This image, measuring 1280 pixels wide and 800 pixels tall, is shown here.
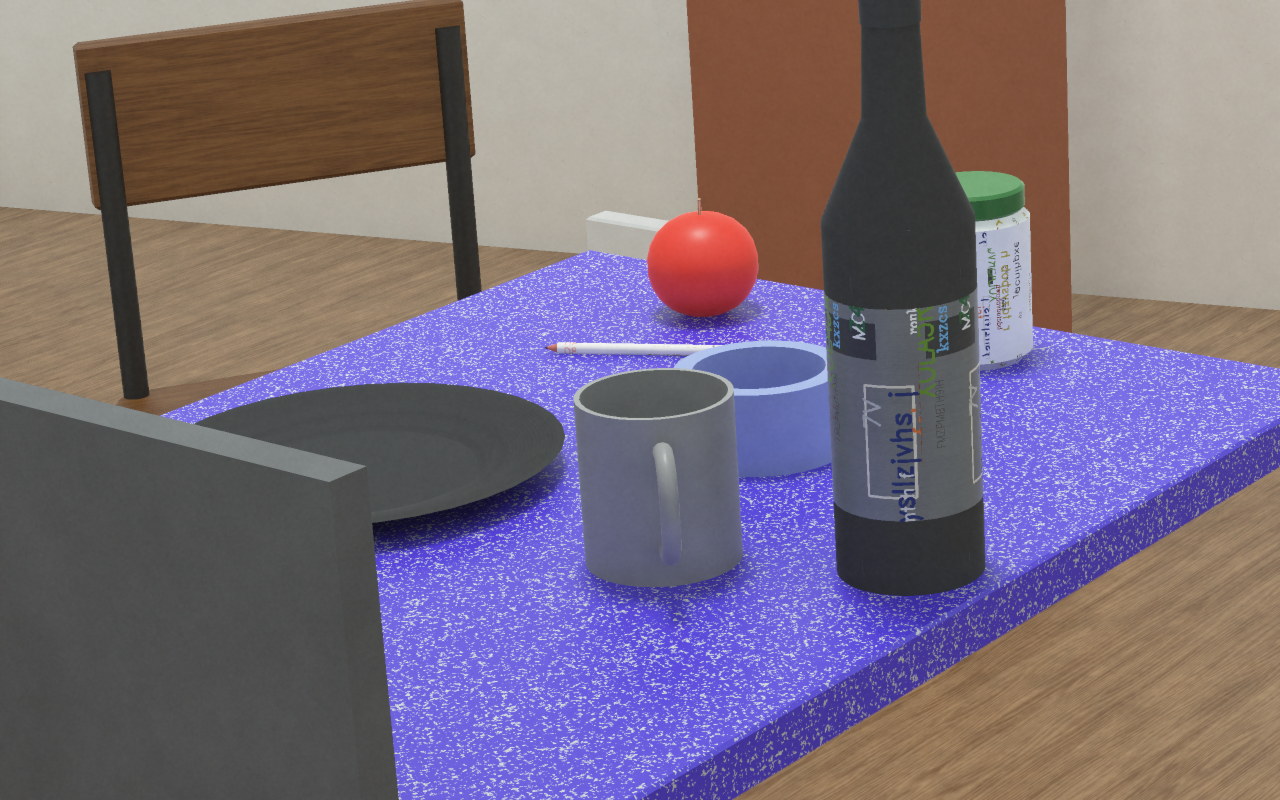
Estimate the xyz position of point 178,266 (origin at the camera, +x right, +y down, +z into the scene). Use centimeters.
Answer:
(-82.2, -23.8, 558.4)

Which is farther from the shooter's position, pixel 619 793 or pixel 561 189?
pixel 561 189

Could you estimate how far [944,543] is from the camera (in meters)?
1.562

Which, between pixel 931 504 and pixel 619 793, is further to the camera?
pixel 931 504

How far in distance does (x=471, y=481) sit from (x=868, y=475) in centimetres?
28.4

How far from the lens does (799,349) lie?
180.2cm

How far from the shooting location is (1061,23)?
4.194 metres

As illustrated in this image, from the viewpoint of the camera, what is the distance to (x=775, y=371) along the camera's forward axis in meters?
1.815

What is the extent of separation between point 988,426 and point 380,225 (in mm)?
3946

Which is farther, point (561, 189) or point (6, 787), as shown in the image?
point (561, 189)

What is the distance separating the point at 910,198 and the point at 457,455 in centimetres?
39.3

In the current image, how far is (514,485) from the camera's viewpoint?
1707 mm

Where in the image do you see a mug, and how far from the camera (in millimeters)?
[658,476], 1552 millimeters

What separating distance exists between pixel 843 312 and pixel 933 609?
0.154m

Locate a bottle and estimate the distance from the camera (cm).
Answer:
[902, 335], 152.4 cm

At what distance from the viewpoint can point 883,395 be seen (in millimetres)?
1536

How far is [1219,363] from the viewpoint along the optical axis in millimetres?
1880

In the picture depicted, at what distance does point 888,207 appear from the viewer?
151.0cm

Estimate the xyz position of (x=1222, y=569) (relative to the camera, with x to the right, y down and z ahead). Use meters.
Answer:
(0.733, 0.213, 3.947)
